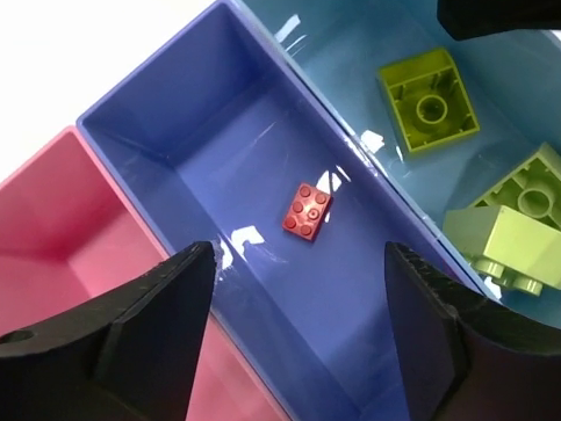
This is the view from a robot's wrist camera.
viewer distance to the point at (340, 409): 7.3 inches
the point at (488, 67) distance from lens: 7.7 inches
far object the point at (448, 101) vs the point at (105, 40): the point at (105, 40)
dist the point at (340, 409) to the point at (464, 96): 5.6 inches
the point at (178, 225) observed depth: 7.0 inches
